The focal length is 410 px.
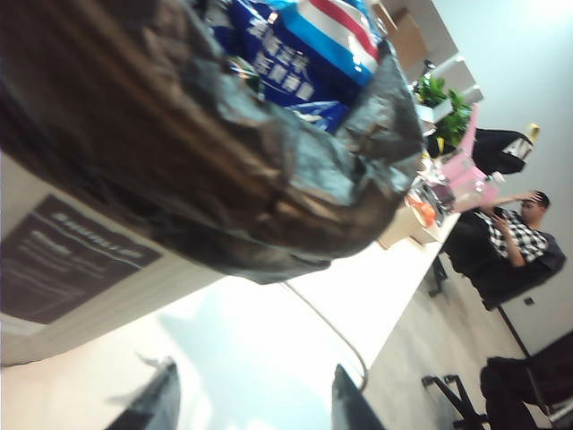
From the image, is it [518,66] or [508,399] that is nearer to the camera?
[508,399]

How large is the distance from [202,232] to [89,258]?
6.3 centimetres

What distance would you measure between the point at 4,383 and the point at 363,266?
599 millimetres

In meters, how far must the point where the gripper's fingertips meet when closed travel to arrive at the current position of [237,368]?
0.35

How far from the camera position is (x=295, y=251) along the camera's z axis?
5.10 inches

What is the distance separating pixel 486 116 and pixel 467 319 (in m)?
2.22

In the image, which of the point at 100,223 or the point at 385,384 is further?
the point at 385,384

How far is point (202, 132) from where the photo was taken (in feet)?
0.31

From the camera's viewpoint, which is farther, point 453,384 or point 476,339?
point 476,339

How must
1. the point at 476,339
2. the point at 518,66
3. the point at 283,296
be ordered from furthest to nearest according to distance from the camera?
the point at 518,66
the point at 476,339
the point at 283,296

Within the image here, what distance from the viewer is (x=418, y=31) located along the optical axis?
4.072 feet

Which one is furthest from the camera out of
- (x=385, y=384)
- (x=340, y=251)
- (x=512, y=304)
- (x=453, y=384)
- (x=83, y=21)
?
(x=512, y=304)

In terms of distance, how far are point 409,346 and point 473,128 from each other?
5.219ft

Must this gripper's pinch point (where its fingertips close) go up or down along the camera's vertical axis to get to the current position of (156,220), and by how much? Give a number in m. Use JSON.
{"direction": "up", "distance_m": 0.037}

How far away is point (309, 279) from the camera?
60.3 centimetres

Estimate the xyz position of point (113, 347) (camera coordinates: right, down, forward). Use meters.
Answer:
(-0.146, 0.106, 0.330)

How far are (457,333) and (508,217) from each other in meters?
1.09

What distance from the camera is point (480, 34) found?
4.34 meters

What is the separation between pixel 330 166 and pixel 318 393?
0.43 metres

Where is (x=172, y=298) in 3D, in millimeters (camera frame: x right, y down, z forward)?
(-64, 43, 213)

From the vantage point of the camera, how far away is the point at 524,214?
356.3 centimetres

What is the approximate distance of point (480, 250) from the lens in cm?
322.0

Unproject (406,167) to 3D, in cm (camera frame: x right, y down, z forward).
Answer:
(4.5, -2.0, 16.2)

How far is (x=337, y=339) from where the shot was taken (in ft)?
1.93

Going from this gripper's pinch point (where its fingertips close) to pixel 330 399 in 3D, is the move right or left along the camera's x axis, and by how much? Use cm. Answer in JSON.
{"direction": "right", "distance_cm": 5.5}

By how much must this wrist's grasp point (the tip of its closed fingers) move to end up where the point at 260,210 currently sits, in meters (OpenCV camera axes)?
(0.000, -0.039, 0.015)

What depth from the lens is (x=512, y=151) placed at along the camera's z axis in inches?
72.67
